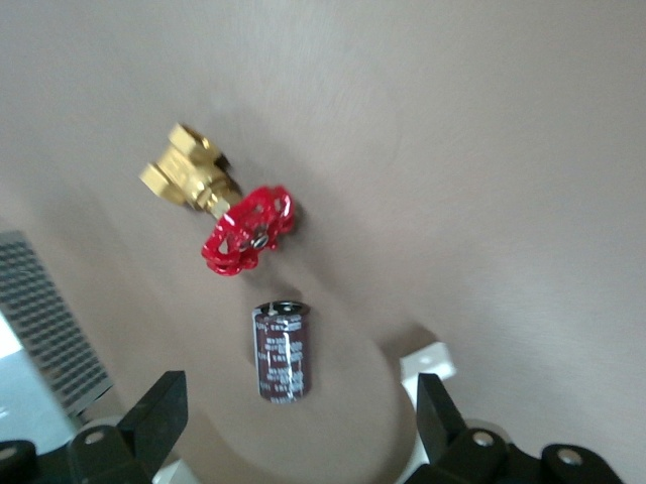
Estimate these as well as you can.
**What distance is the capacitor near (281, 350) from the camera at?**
Maybe 19.7 cm.

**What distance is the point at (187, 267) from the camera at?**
Maybe 22.2 cm.

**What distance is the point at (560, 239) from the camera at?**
Maybe 20.2 cm.

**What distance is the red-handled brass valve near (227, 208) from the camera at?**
Maybe 18.4 cm.

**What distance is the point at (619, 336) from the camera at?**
Maybe 20.9 cm.

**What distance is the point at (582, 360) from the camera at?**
Maybe 21.3 cm.

